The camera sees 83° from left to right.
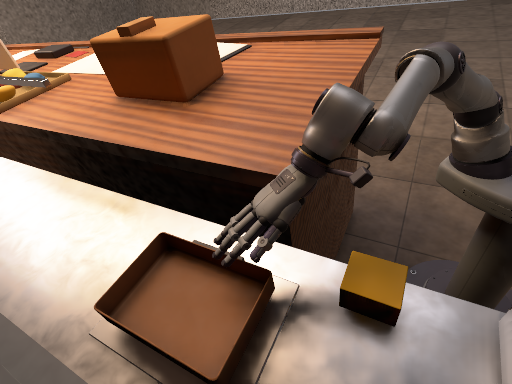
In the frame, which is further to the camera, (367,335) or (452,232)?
(452,232)

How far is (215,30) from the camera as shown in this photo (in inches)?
259.16

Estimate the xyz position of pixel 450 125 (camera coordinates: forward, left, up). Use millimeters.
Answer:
(2438, -1640, 561)

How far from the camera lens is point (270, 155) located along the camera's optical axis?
69.8 cm

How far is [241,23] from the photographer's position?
21.930ft

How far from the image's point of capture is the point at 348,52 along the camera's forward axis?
1.135 m

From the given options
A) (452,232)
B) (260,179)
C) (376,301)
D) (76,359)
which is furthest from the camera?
(452,232)

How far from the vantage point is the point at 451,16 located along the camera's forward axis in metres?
4.580

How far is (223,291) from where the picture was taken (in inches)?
20.67

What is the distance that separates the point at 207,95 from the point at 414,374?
0.963 meters

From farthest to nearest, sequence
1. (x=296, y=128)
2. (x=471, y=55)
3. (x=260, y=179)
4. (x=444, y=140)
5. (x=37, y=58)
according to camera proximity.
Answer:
(x=471, y=55) > (x=444, y=140) > (x=37, y=58) > (x=296, y=128) > (x=260, y=179)

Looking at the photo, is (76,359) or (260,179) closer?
(76,359)

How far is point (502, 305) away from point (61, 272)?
1600 millimetres

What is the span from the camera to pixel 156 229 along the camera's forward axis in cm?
71.6

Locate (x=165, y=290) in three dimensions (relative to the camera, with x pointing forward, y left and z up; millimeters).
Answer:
(547, 171, -186)

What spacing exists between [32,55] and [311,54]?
221.8cm

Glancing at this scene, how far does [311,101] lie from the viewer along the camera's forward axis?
34.43 inches

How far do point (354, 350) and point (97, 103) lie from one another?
1230 millimetres

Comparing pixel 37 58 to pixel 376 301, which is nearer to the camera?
pixel 376 301

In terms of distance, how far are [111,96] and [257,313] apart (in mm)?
1127

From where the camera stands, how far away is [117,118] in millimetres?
1020

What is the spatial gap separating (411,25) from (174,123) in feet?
16.915

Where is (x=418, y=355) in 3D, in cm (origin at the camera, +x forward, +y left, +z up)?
(42.8, -24.0, -24.2)
